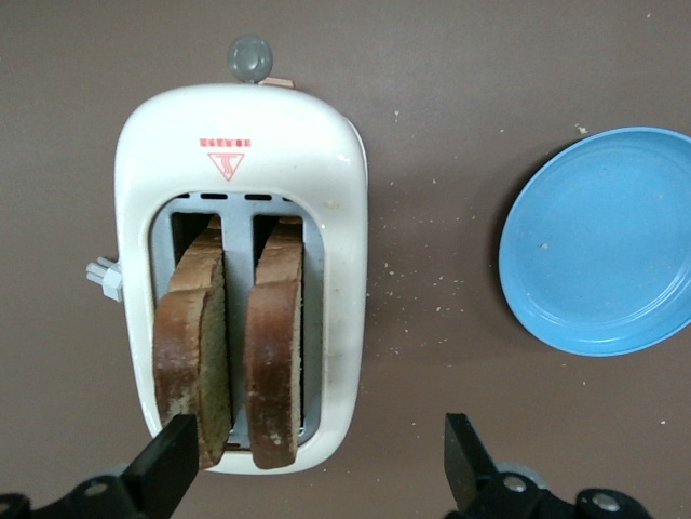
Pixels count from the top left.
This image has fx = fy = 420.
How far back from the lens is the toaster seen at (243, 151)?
About 0.194 m.
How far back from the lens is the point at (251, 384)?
About 0.167 m.
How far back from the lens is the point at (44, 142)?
About 0.348 m.
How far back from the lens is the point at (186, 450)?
About 0.140 m.
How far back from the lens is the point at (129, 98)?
About 0.339 m.
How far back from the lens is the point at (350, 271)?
About 0.214 m.
